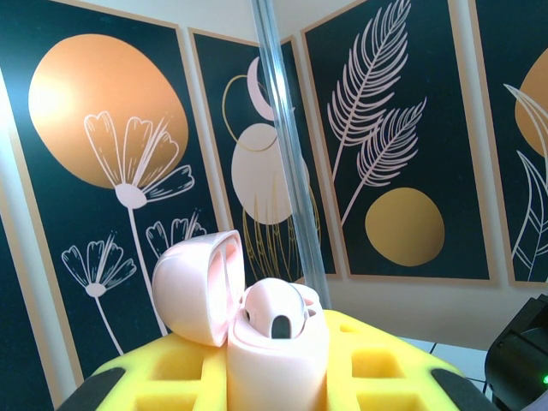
> depth check: the pale pink charging case located at (276, 355) vs the metal post located at (287, 145), which is farther
the metal post
> At what distance from the camera does pixel (497, 339) appear?
21.4cm
> How far away from the viewer does pixel (289, 172) sit?
89.5cm
